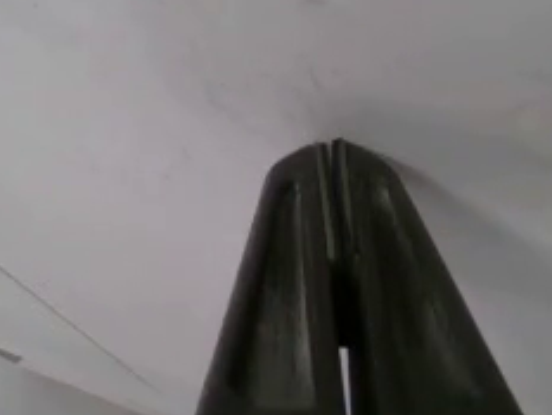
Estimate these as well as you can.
Q: What's the depth of the spot at pixel x=50, y=124 in this frame (centimetres)? Reply in plain English.
A: Maybe 16.5cm.
Q: How far does the spot at pixel x=273, y=143 lie from the point of view of this shot (centimetres)? Reply in plain English.
A: That's 13.4cm.
Q: So how far away from us is the spot at pixel x=245, y=126 in this picture (centimetres)? Reply in plain English.
A: 13.3cm or so.
Q: Who's closer to the camera, the spot at pixel x=467, y=226 or the spot at pixel x=164, y=8? Reply in plain English.
A: The nearer one is the spot at pixel x=164, y=8.
Q: Where along the depth axis is the spot at pixel x=536, y=330, counting from the camera (centimetres)? Reply in plain English.
A: Somewhere near 16.3cm.
